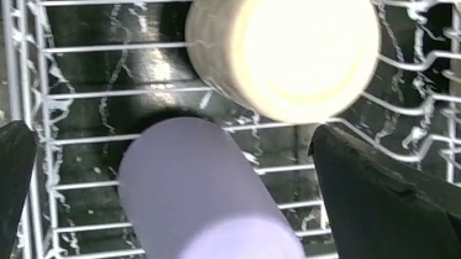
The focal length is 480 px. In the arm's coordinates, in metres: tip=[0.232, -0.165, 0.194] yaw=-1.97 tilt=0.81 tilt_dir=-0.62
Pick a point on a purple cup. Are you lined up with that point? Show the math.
Purple cup: pixel (223, 248)
Where the gripper would land, going straight down: (117, 78)
Gap right in the image ≈ 0.029 m
Gap up in the image ≈ -0.055 m
Image right, in the arm's axes = (cos(yaw), sin(yaw)) = (cos(-1.97), sin(-1.97)) = (-0.389, -0.921)
Image up, in the arm's axes = (-sin(yaw), cos(yaw)) = (0.921, -0.389)
Move = gap right × image right + gap up × image up = 0.029 × (-0.389, -0.921) + (-0.055) × (0.921, -0.389) = (-0.062, -0.005) m
Goal = tip + move = (0.232, -0.165) + (-0.062, -0.005) = (0.170, -0.170) m
Length of the move = √((-0.062)² + (-0.005)²) = 0.062 m
Lined up (within 0.02 m)? 0.062 ≥ 0.02, so no
